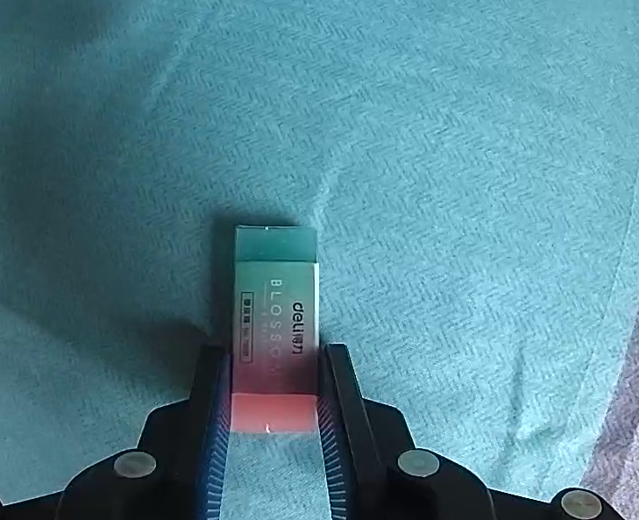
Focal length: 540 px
The spot at x=138, y=462 vs the spot at x=66, y=73: is the first one farther from the camera?
[A] Yes [B] No
-> B
The spot at x=277, y=452 vs the spot at x=48, y=195: is the first one farther from the camera?
[A] Yes [B] No
-> B
How far from the camera would you say the spot at x=386, y=209 is?
[A] 140 mm [B] 288 mm
-> A
